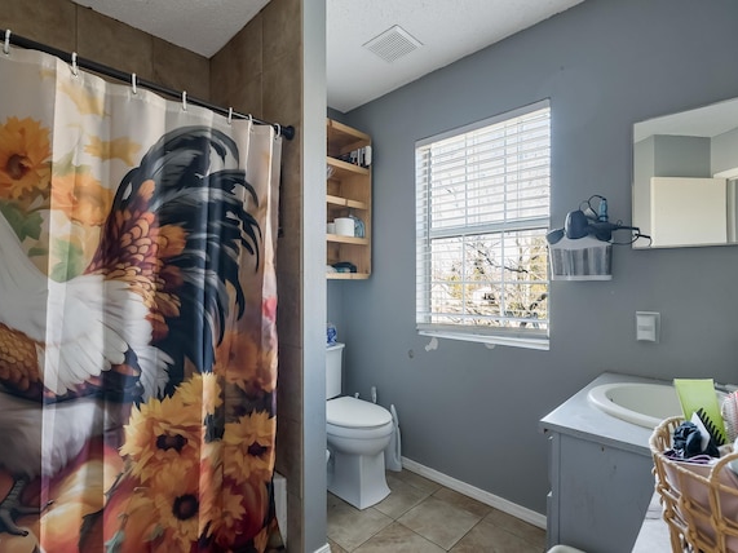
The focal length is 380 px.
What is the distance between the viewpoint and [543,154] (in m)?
1.89

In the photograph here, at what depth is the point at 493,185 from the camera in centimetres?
210

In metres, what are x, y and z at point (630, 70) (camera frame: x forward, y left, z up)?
(1.60, -1.10, 0.87)

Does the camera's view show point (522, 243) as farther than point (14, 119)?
Yes

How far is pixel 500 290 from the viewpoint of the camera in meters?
2.07

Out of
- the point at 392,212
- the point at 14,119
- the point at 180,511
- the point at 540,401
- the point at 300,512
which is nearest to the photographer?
the point at 14,119

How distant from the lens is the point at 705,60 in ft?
4.70

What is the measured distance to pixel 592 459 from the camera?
1.03m

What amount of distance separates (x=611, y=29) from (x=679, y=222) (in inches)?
35.5

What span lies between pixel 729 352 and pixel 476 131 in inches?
59.2

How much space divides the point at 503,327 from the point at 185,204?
1647 mm

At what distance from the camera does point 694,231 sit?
4.71 feet

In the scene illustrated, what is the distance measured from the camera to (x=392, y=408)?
2.44 m

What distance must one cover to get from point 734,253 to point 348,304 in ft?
6.72

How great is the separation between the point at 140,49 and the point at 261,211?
1.17m

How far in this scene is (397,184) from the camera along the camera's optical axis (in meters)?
2.44

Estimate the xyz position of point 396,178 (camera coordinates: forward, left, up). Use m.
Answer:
(2.45, -0.18, 0.63)

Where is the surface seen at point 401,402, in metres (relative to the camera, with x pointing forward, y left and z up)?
(2.41, -0.21, -0.81)

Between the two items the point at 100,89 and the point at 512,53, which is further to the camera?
the point at 512,53

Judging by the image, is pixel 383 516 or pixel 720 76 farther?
pixel 383 516

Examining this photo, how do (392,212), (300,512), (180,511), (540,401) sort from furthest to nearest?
(392,212) > (540,401) > (300,512) > (180,511)

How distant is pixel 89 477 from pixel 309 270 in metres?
0.93

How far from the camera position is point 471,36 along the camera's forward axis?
6.46ft
